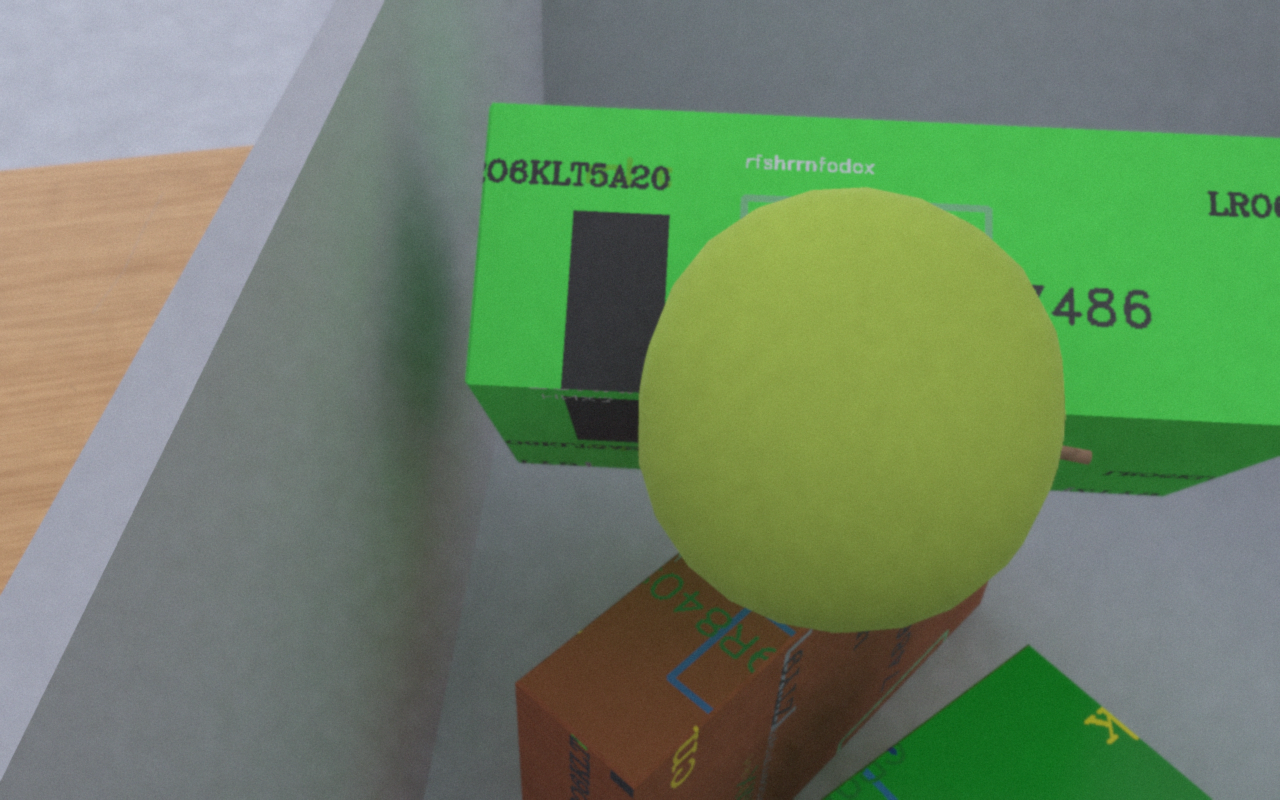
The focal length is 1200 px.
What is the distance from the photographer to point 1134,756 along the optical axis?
290mm

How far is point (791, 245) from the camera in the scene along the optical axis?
0.612 ft

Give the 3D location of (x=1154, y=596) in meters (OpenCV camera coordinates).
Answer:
(0.178, 0.068, 0.417)

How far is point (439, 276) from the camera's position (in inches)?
12.87

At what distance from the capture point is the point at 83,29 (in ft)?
6.93

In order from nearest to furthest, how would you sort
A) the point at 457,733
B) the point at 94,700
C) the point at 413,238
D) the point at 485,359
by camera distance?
1. the point at 94,700
2. the point at 485,359
3. the point at 413,238
4. the point at 457,733

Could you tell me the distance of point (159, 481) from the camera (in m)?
0.15

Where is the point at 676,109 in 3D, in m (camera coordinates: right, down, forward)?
(0.017, -0.134, 0.556)

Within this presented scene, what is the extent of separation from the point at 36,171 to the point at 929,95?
43.4 centimetres

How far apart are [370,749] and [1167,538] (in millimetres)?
302

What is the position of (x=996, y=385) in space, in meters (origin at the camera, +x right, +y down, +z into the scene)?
(0.053, -0.002, 0.178)

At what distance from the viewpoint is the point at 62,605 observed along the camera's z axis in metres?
0.13

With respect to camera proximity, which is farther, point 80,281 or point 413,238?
point 80,281

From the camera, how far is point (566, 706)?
266mm

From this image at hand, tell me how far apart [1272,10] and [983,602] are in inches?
11.61

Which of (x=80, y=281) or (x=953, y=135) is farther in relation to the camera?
(x=80, y=281)

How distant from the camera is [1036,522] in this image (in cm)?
44.1

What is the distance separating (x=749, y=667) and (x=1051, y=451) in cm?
10.9

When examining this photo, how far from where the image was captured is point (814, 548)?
0.18m

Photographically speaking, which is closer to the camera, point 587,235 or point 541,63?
point 587,235

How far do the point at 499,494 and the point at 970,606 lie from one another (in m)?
0.17

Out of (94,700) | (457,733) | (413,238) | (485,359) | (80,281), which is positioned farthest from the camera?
(80,281)

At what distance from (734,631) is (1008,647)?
0.16 m
